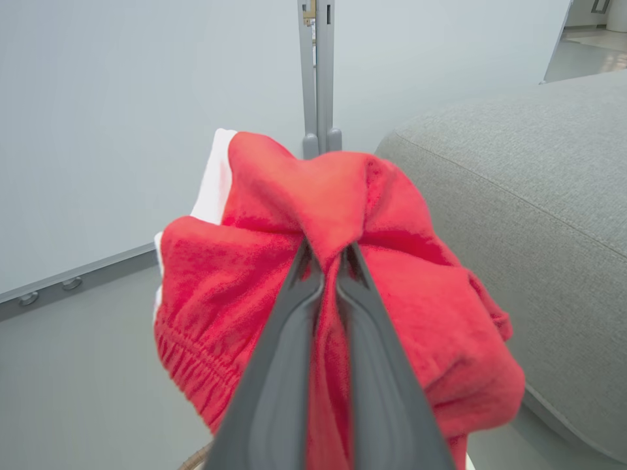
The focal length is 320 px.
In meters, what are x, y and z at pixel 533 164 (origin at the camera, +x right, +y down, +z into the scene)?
(0.279, -0.090, 0.394)

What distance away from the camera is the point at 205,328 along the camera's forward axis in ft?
0.357

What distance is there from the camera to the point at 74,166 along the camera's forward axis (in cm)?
55.3

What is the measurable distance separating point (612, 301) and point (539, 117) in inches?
12.25

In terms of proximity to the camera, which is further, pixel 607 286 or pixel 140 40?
pixel 140 40

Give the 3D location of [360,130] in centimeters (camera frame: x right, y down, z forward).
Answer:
(12.3, -27.3, 82.7)

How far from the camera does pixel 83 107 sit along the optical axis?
514mm

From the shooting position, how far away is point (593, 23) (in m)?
3.608

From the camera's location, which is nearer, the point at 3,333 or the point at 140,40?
the point at 140,40

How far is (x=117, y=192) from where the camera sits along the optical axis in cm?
61.3

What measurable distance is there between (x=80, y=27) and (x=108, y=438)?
2.042 ft

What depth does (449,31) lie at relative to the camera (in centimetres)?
79.4

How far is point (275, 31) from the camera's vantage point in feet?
1.965

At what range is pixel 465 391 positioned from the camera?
9.6cm

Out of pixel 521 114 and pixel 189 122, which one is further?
pixel 189 122

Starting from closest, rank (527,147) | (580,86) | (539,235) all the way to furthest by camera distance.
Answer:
(539,235), (527,147), (580,86)

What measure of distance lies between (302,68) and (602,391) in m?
0.704

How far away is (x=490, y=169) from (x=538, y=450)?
414mm

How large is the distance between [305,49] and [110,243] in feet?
1.865

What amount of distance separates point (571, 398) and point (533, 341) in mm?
72

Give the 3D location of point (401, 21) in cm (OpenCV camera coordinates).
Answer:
(20.3, -49.4, 71.3)

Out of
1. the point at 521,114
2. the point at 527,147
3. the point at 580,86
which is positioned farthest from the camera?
the point at 580,86

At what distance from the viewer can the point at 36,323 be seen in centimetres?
64.1
